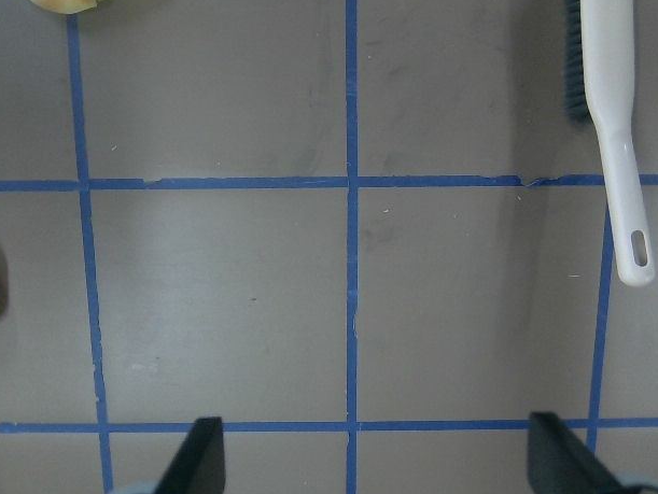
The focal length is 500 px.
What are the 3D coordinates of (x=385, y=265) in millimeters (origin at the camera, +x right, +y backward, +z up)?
(52, -465, -17)

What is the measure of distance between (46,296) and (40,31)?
0.780ft

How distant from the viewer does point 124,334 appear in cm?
48.0

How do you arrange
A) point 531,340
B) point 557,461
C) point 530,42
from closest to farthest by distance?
point 557,461 → point 530,42 → point 531,340

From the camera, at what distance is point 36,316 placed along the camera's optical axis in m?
0.478

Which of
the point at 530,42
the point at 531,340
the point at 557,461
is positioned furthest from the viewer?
the point at 531,340

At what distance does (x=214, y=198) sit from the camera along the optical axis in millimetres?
457

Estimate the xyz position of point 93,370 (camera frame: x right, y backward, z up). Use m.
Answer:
(-0.228, -0.487, -0.120)

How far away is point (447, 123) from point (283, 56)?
0.155m

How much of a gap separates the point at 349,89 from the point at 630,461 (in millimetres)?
456

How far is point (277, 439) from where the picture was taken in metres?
0.495

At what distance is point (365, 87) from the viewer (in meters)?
0.438

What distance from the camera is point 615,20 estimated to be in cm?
37.7

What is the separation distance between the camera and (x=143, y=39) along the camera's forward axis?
1.426 feet

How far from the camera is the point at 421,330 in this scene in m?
0.475

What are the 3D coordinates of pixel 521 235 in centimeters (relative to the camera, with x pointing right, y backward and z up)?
(17.7, -45.8, 1.1)

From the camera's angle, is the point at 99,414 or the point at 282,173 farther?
the point at 99,414

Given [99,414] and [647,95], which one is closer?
[647,95]

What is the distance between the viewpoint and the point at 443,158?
44.7 centimetres

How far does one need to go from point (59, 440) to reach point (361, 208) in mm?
378

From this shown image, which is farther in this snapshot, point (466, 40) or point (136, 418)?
point (136, 418)

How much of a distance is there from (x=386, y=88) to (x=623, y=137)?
19.4 centimetres

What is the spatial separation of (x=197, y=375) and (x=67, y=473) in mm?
173
